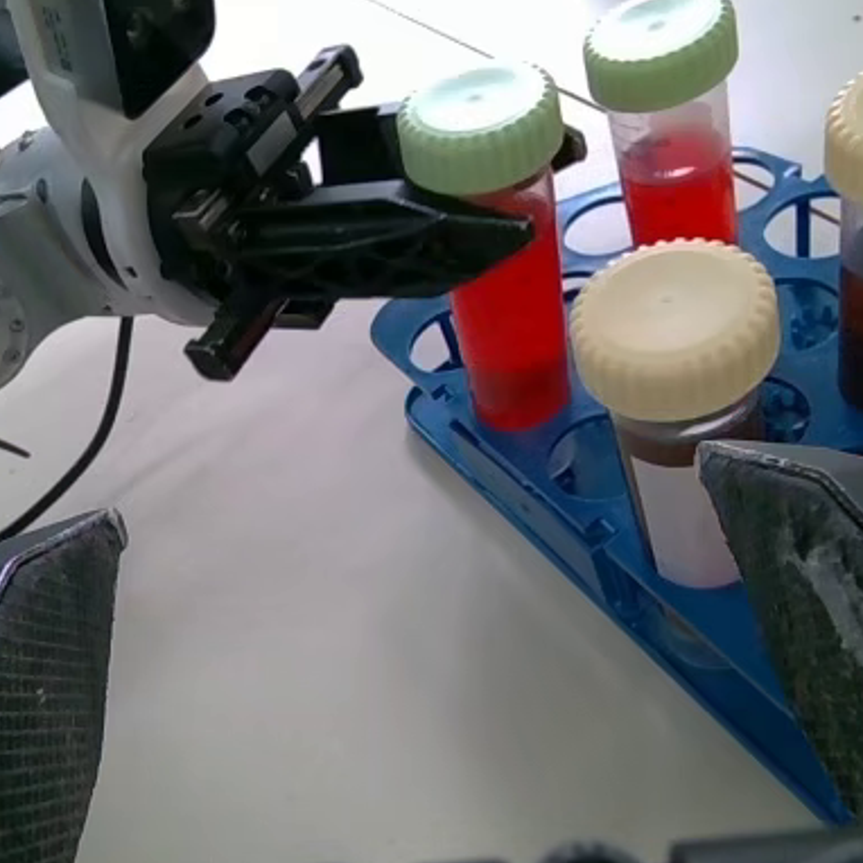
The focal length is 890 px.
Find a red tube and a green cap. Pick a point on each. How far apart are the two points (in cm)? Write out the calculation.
Red tube: at (509, 312), depth ≈ 21.6 cm
Green cap: at (658, 53), depth ≈ 19.6 cm
Offset across the image ≈ 6.3 cm
Depth offset = 21.6 − 19.6 = 2.0 cm
Total distance = √(offset across the image² + depth offset²) = √(6.3² + 2.0²) = 6.6 cm
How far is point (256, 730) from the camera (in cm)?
25.9
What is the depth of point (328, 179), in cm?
24.0
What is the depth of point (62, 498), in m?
0.350
